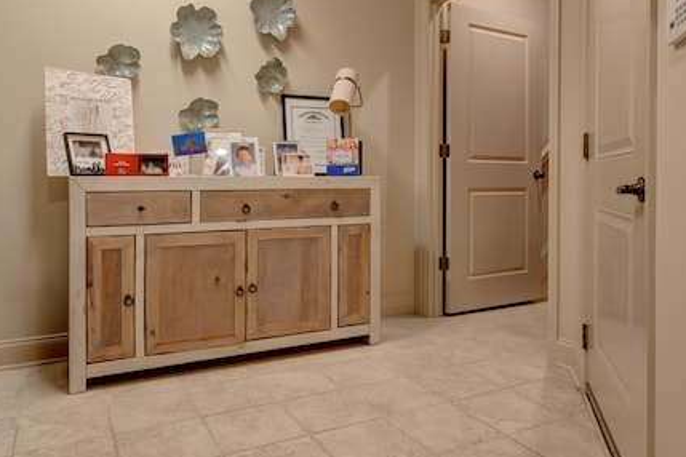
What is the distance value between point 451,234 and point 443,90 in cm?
95

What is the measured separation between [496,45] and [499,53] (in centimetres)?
6

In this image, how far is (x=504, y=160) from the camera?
380 cm

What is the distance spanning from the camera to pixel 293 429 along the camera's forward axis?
1.93 m

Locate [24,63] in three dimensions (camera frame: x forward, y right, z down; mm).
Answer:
(2482, -1528, -795)

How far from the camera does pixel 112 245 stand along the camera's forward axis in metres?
2.25

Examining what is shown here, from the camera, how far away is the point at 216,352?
8.28ft

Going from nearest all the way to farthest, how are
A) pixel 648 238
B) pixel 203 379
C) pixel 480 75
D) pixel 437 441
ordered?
pixel 648 238 → pixel 437 441 → pixel 203 379 → pixel 480 75

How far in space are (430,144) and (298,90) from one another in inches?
37.1

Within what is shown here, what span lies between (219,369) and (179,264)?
54 centimetres

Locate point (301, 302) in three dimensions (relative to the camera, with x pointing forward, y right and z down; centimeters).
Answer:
(274, -21, 37)

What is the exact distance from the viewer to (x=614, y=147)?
70.5 inches

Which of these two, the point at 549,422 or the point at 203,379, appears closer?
the point at 549,422

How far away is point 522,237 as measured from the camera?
3.92 metres

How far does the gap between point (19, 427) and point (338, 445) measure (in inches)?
44.7

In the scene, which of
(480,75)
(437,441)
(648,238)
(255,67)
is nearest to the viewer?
(648,238)

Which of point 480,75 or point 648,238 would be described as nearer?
point 648,238

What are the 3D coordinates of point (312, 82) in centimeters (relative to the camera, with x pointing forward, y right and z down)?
(325, -19, -90)

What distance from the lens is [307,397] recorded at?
2.22 meters

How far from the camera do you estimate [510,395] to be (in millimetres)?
2260

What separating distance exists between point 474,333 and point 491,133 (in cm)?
139

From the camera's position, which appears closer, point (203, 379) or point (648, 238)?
point (648, 238)

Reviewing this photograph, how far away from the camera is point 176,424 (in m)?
1.96
